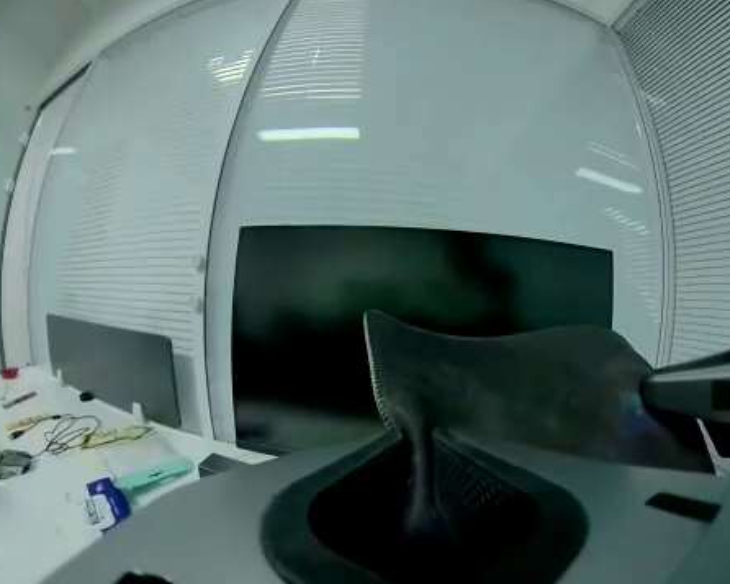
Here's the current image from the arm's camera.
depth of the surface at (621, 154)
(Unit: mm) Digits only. 438
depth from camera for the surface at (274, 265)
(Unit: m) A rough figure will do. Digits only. 0.37
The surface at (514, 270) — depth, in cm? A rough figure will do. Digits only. 30
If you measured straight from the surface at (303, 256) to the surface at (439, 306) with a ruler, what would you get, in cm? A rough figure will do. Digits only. 21
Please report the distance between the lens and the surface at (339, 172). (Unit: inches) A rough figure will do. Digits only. 21
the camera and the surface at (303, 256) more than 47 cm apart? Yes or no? No.
